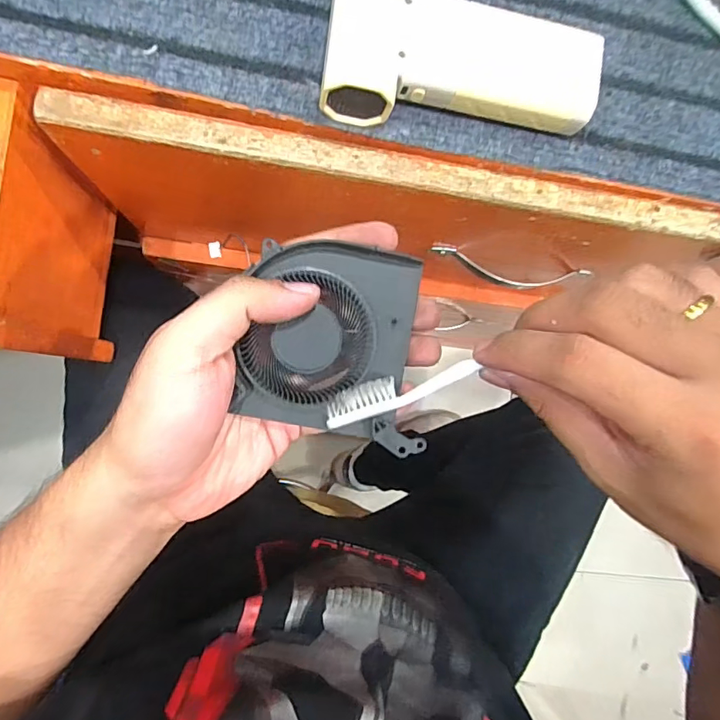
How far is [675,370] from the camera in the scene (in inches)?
6.63

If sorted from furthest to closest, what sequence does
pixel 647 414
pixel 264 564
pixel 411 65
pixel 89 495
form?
1. pixel 264 564
2. pixel 411 65
3. pixel 89 495
4. pixel 647 414

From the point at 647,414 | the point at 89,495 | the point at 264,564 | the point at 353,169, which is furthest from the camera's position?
the point at 264,564

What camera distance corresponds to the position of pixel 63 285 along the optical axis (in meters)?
0.338

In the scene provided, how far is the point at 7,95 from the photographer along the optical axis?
259 millimetres

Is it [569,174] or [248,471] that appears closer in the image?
[248,471]

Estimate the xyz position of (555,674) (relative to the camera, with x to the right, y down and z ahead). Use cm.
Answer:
(42.3, 69.1, 108.4)

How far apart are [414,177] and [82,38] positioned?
181mm

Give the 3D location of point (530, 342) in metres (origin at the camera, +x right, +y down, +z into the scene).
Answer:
(0.062, -0.006, 0.185)

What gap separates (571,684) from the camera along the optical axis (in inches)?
41.61

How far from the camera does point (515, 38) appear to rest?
25.8cm

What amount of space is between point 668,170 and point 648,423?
0.675 feet

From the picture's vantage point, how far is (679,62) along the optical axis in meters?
0.302

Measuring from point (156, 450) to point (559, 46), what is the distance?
10.84 inches

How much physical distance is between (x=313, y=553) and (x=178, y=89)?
30.6 centimetres

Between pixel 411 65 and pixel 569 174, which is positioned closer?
pixel 411 65

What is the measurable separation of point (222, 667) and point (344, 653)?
0.070 m

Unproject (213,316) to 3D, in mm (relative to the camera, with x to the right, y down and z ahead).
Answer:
(-57, -17, 188)

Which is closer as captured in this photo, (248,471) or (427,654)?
(248,471)

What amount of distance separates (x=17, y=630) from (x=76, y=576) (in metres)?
0.039

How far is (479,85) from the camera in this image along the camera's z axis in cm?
25.5

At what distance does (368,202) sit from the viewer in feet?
1.340

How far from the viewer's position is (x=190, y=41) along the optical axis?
25.3 centimetres
